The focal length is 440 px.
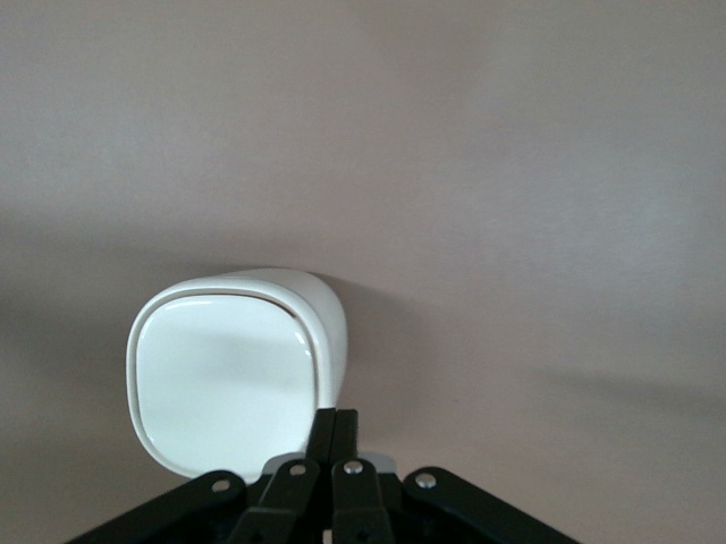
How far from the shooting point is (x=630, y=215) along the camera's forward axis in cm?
36.9

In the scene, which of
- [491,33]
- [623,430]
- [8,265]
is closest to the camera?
[491,33]

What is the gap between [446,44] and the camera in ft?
1.194

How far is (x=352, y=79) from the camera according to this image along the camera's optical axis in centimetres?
37.3

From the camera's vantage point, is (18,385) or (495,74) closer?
(495,74)

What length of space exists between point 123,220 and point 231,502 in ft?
1.236

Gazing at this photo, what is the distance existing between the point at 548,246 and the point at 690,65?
182 mm

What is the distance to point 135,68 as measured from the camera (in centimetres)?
38.6

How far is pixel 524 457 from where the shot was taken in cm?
40.0

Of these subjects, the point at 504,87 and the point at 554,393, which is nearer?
the point at 504,87

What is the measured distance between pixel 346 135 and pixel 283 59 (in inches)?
3.36

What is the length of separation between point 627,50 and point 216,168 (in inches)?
14.25

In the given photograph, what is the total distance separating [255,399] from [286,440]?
0.033m

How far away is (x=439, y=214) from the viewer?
1.248ft

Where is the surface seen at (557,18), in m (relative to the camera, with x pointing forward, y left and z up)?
(0.355, -0.156, 0.209)

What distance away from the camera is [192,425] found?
0.280m

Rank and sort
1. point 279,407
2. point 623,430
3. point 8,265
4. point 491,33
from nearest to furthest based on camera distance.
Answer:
point 279,407 < point 491,33 < point 623,430 < point 8,265

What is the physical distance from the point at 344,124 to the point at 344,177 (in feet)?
0.149

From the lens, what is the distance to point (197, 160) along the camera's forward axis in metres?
0.391

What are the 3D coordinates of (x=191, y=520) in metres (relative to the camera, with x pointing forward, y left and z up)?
(0.093, 0.038, -0.053)

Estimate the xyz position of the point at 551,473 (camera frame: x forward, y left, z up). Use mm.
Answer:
(400, -169, -185)

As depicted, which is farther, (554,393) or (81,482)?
(81,482)

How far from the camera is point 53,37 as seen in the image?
38.9 centimetres
